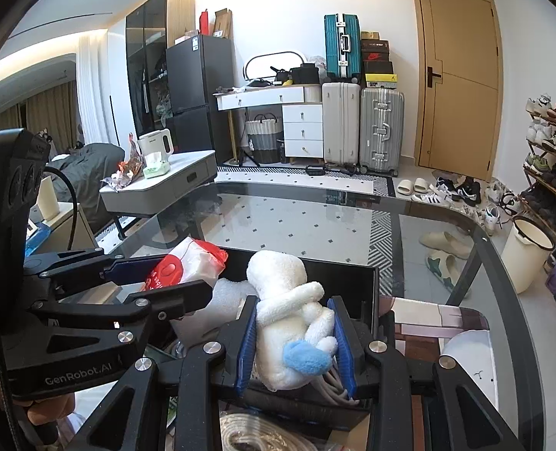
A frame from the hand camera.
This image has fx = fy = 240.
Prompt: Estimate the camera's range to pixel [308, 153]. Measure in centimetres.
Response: 199 cm

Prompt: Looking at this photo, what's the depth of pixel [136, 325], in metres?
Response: 0.09 m

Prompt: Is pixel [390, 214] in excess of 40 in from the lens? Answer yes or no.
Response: no

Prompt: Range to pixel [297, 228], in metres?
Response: 0.40 m

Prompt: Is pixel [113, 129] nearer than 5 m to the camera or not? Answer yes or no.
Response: yes

